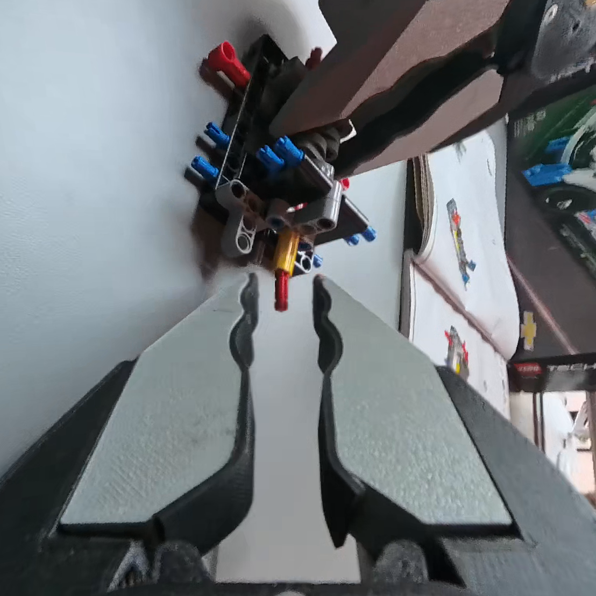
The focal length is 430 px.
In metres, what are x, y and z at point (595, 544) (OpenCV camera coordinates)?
(0.042, 0.035, 0.061)

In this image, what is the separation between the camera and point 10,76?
114 millimetres

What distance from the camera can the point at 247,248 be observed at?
0.146m

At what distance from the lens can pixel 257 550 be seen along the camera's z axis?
0.146m

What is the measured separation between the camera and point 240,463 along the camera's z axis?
0.071 meters

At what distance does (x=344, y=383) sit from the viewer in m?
0.089

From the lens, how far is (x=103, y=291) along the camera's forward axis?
0.399ft

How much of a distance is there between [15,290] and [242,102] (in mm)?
111

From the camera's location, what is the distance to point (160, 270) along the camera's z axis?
0.452ft

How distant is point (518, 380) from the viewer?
422 mm

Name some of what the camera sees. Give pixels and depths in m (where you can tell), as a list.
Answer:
- yellow bush (286,252): 0.153 m
- red axle (281,291): 0.152 m
- black Technic frame assembly (274,167): 0.145 m
- instruction booklet (458,250)

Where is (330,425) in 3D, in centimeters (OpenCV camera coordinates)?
(0.6, 2.4, 7.9)
